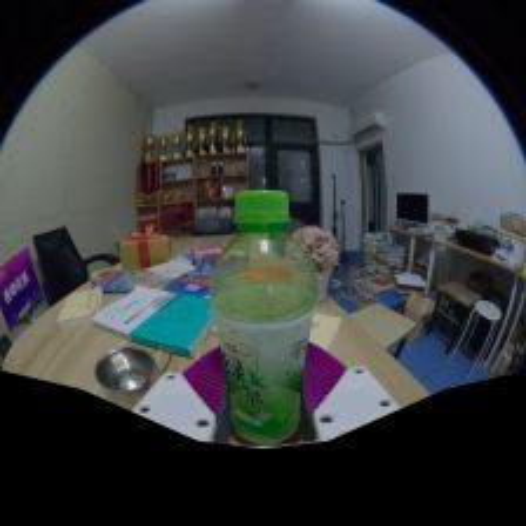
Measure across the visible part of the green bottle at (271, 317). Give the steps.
Physical size ≈ 4.7 cm
Edges: (214, 317), (311, 317)
Size in pixels = 311 − 214 = 97 px
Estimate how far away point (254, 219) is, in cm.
9.6
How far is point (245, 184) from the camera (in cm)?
311.9
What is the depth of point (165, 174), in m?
2.833
